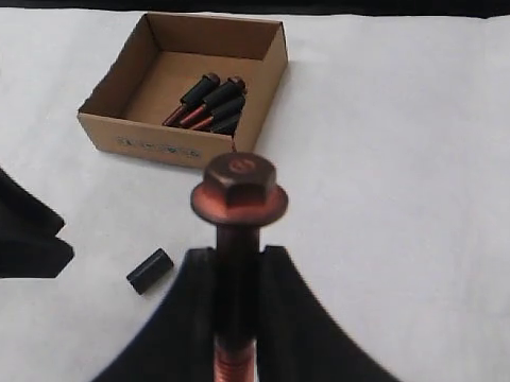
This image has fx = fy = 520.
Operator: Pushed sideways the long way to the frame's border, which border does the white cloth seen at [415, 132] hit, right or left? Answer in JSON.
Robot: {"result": "left"}
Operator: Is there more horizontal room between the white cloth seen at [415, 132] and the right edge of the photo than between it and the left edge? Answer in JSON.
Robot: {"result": "no"}
